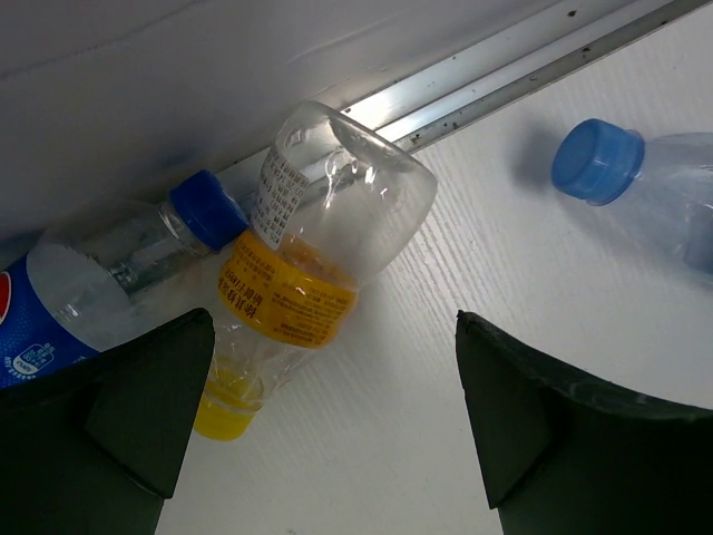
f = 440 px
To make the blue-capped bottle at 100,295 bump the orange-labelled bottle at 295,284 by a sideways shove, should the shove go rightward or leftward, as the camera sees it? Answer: rightward
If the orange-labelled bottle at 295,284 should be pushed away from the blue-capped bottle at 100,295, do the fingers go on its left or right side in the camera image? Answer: left
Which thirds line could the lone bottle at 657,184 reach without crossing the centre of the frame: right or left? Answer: right
